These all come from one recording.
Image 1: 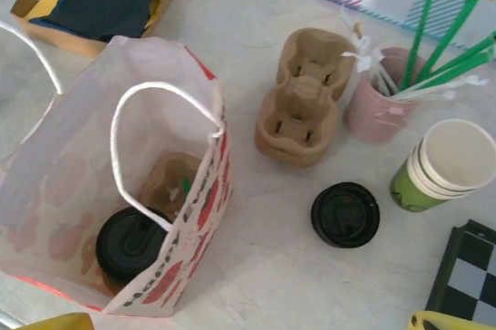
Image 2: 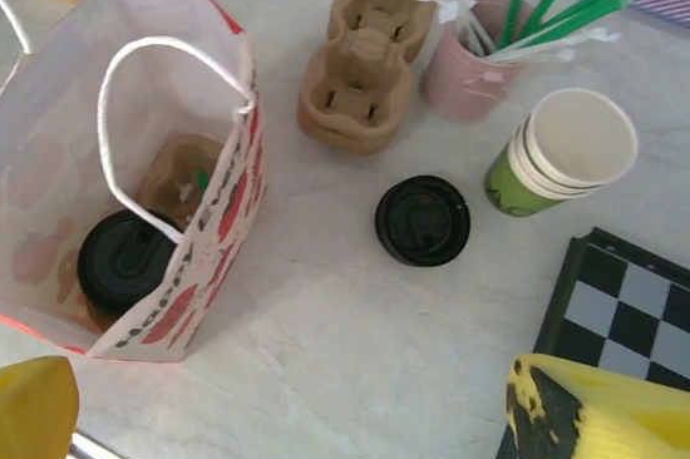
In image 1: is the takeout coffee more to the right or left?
Left
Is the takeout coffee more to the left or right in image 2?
Left
